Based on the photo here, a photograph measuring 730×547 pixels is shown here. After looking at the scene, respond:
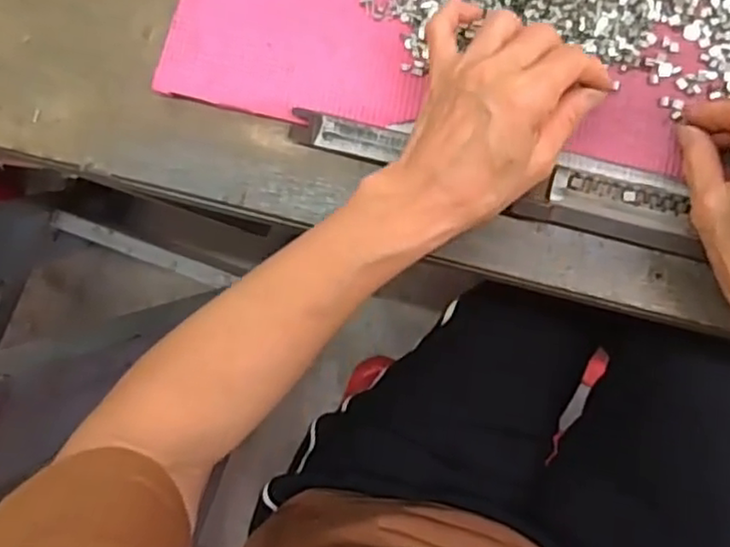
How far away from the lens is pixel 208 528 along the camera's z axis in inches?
39.33

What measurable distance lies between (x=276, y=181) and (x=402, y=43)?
116mm

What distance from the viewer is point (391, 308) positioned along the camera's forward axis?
43.80 inches

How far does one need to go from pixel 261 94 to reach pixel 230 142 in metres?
0.037

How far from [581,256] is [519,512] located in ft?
0.887

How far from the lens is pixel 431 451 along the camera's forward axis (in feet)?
1.909

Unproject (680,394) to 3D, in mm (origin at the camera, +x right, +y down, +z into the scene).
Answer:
(265, 98, 560)

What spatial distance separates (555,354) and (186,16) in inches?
16.25

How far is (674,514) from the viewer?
1.805ft

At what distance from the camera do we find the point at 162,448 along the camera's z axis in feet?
1.152

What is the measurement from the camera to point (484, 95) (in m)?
0.317

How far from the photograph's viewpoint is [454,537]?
45.9cm

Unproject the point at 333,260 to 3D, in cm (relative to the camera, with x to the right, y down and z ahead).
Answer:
(-1.5, -0.8, 34.4)

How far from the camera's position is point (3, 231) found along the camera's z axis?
874 mm

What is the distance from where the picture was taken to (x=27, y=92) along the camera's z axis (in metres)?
0.444

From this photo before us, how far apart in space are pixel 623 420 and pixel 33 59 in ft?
1.761

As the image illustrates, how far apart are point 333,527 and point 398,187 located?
25.9cm

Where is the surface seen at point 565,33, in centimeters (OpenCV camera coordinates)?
(12.2, -14.5, 38.2)
